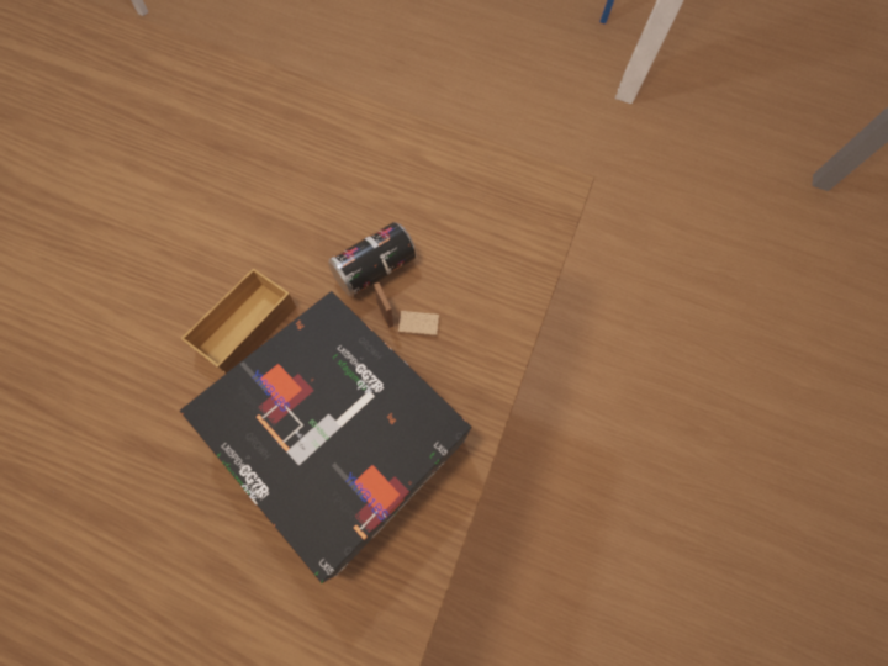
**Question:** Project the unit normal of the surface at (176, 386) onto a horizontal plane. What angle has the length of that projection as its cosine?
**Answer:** around 90 deg

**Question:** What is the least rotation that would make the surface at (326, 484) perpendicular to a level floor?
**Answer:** around 90 deg

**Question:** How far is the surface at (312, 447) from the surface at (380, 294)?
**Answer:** around 9.1 inches

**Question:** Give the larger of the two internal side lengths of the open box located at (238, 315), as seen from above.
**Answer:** around 5.2 inches

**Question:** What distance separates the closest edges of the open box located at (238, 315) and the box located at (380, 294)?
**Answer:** around 4.8 inches

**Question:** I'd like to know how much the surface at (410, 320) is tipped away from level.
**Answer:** around 0 deg

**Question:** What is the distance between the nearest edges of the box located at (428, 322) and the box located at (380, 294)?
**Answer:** around 0.3 inches

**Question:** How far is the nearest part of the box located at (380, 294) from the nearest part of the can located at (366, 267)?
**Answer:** around 0.7 inches

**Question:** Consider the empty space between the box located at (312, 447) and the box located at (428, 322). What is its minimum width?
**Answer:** around 1.9 inches

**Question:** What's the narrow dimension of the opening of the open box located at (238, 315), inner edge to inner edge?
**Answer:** around 2.5 inches

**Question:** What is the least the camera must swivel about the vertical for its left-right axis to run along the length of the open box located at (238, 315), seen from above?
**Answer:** around 55 deg

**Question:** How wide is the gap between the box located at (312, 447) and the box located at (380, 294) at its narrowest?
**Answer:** around 1.7 inches

